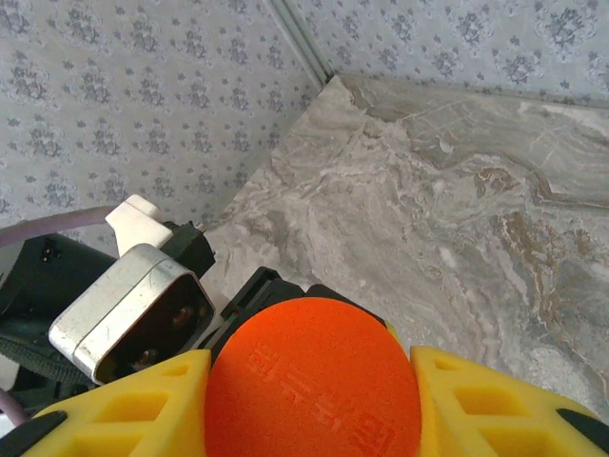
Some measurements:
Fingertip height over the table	345 mm.
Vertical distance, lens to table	430 mm.
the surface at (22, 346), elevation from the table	348 mm.
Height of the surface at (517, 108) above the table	0 mm.
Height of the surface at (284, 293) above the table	297 mm.
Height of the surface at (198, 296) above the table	343 mm.
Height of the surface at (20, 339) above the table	350 mm.
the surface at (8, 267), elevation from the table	370 mm.
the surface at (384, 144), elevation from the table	0 mm.
